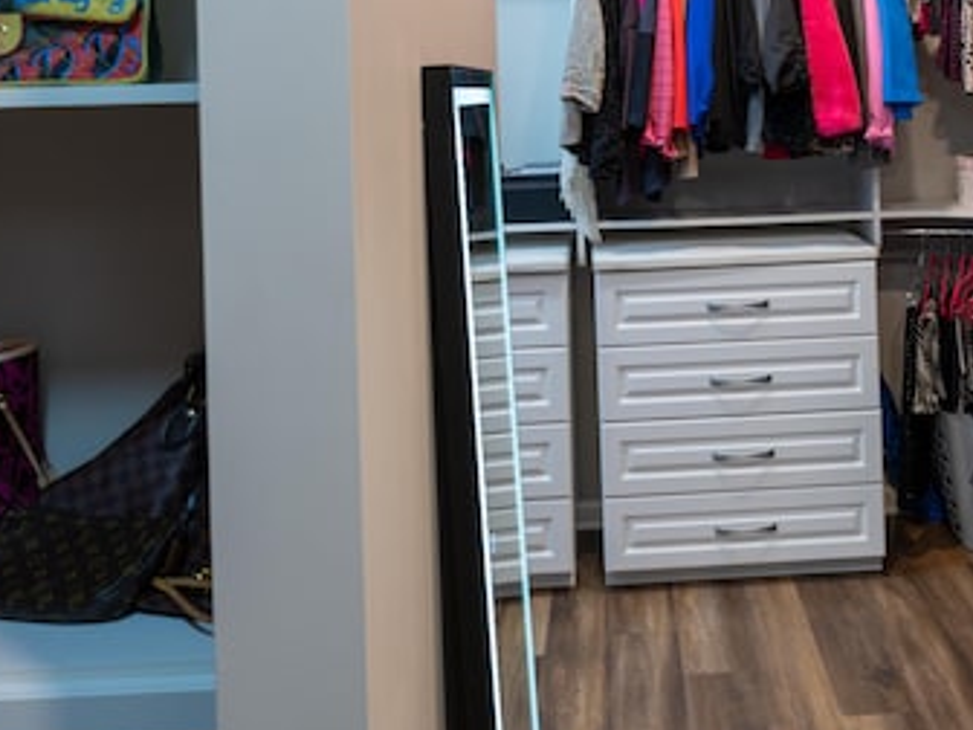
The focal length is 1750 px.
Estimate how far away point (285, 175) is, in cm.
183.4
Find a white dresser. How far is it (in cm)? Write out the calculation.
Position in the image: (739, 407)
Edges: (736, 233), (742, 575)
Span in pixels = √((742 − 736)² + (575 − 233)²) = 342 px
True span ≈ 87.5 cm
Depth = focal length × true span / span in pixels = 1750 × 87.5 / 342 = 447.7 cm
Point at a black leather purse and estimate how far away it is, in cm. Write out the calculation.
Position in the image: (114, 525)
Edges: (10, 618), (207, 438)
Span in pixels = √((207 − 10)² + (618 − 438)²) = 267 px
True span ≈ 32.9 cm
Depth = focal length × true span / span in pixels = 1750 × 32.9 / 267 = 215.6 cm
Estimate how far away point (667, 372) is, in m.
4.467
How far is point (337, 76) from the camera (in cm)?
183.7
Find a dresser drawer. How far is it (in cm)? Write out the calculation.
Position in the image: (742, 531)
Edges: (603, 540), (881, 522)
Span in pixels = √((881 − 603)² + (540 − 522)²) = 279 px
True span ≈ 71.4 cm
Depth = focal length × true span / span in pixels = 1750 × 71.4 / 279 = 447.8 cm
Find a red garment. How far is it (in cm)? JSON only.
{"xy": [826, 47], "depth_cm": 438.3}
